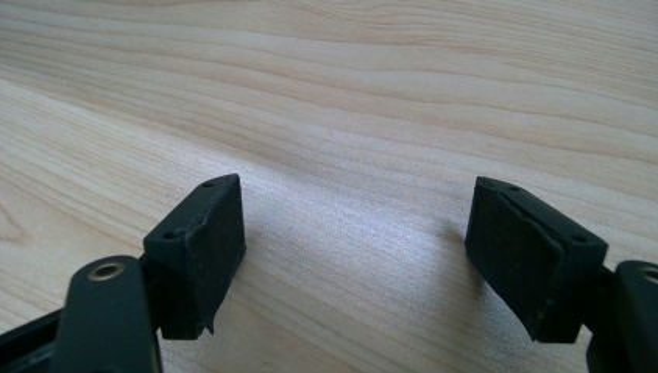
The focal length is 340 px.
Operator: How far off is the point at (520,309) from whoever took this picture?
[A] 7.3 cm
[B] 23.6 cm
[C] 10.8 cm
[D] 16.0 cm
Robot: A
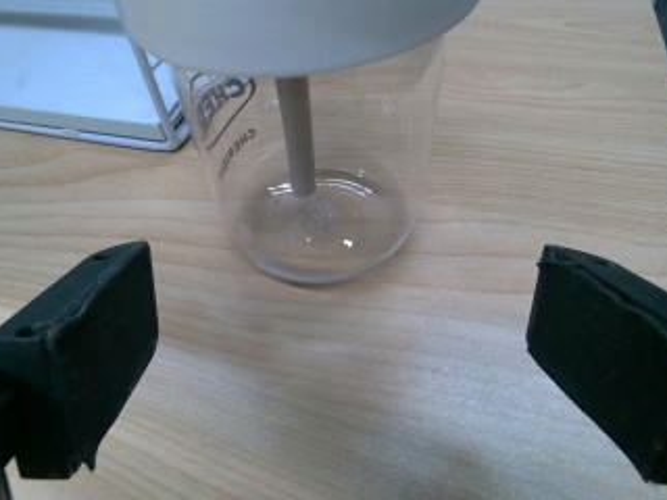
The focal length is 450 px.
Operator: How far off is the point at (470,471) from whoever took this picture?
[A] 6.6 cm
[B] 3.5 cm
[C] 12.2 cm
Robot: C
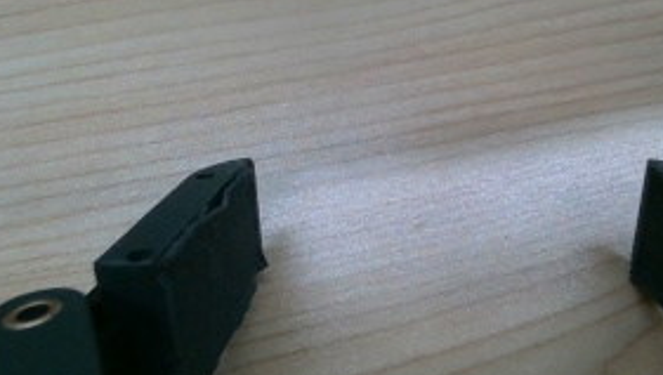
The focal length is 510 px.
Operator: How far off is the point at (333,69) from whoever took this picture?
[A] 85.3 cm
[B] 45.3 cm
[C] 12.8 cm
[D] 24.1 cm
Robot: C
